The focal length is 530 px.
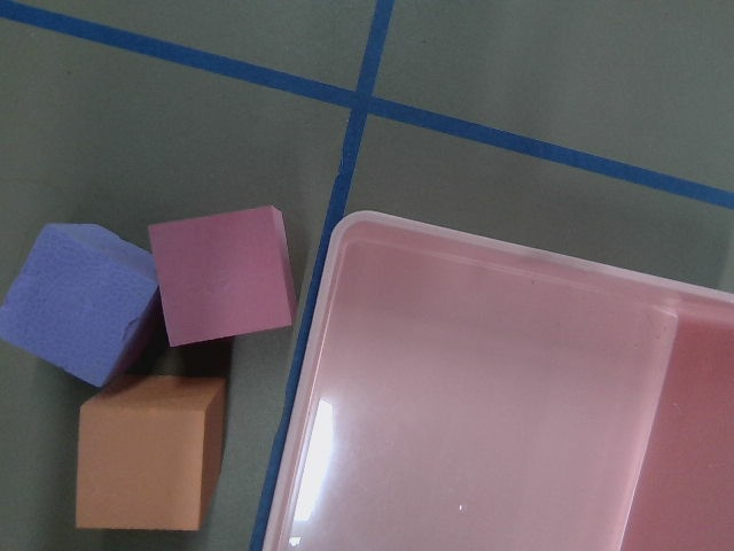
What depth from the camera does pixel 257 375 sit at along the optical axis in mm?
314

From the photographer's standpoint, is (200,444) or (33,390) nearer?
(200,444)

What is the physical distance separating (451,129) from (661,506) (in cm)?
26.3

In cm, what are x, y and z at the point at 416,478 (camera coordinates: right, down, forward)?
(3.1, 12.7, 32.8)

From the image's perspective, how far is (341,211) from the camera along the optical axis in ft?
1.024

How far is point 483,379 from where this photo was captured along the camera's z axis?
327mm

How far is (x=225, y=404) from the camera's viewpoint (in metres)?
0.314

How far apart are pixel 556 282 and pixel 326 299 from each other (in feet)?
0.560

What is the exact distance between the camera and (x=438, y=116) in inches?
12.32

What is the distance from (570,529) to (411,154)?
26.0 cm

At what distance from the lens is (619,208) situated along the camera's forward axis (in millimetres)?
328

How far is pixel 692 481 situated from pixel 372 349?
202 millimetres

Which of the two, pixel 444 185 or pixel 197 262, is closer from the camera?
pixel 197 262

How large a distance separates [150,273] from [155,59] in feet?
0.418

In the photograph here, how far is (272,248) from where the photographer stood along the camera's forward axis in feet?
0.815

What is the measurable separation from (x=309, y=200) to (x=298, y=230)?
0.018 m

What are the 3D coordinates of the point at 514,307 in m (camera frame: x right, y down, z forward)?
(0.090, 0.021, 0.325)

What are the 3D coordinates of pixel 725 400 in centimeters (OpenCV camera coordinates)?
(20.4, 7.2, 30.0)

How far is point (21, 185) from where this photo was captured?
0.294 m

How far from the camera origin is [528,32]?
314mm

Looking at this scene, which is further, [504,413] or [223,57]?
[504,413]
